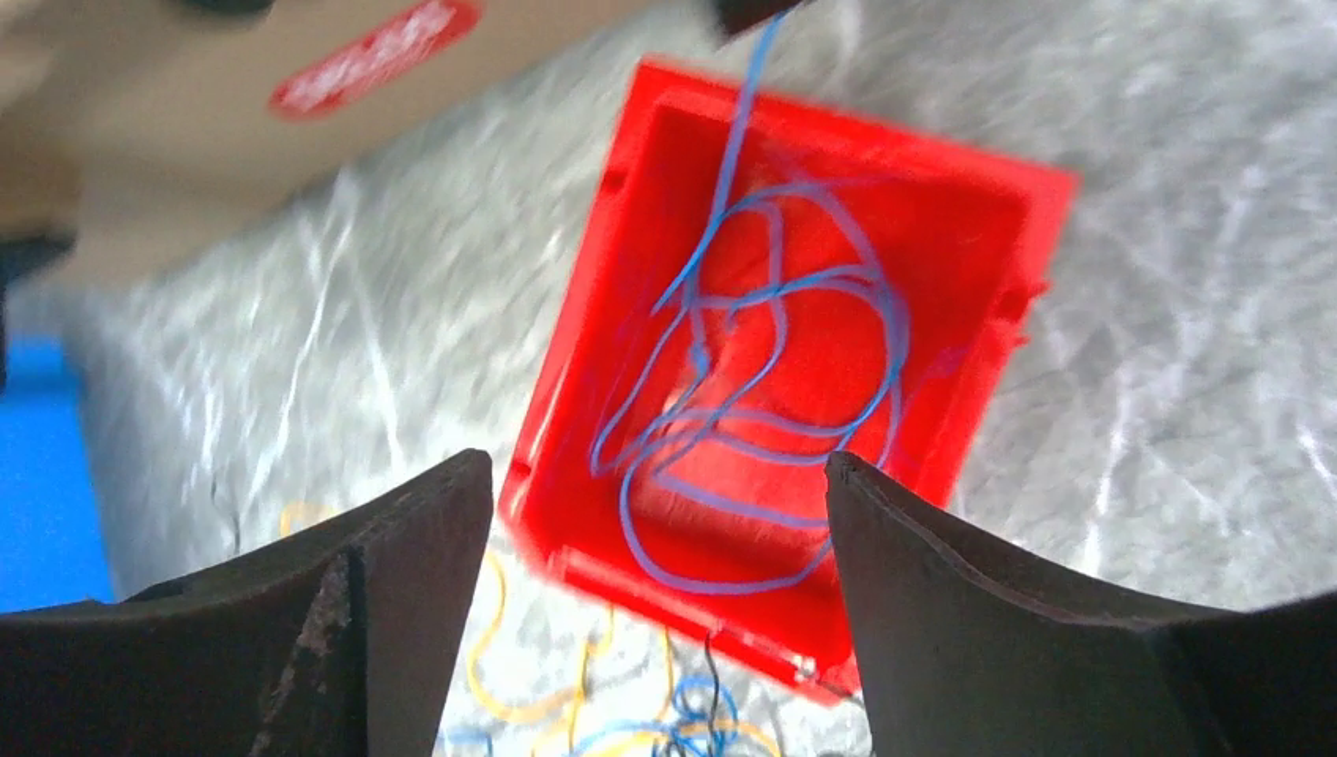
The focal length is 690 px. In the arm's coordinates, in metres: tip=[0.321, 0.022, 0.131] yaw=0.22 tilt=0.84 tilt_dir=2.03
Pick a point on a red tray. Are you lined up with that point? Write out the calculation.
Red tray: pixel (959, 208)
Where the gripper would land, going straight down: (747, 407)
Offset right in the picture ≈ 0.069 m
Offset up in the picture ≈ 0.064 m
Picture right, in the arm's axes = (cos(yaw), sin(yaw)) = (cos(0.22), sin(0.22)) = (0.976, 0.218)
Picture up, in the arm's axes = (-sin(yaw), cos(yaw)) = (-0.218, 0.976)
Move = offset right × picture right + offset up × picture up = 0.069 × (0.976, 0.218) + 0.064 × (-0.218, 0.976) = (0.053, 0.078) m
Goal = tip + move = (0.321, 0.022) + (0.053, 0.078) = (0.374, 0.100) m
Length of the move = √(0.053² + 0.078²) = 0.094 m
Lined up (within 0.02 m)? 0.094 ≥ 0.02, so no
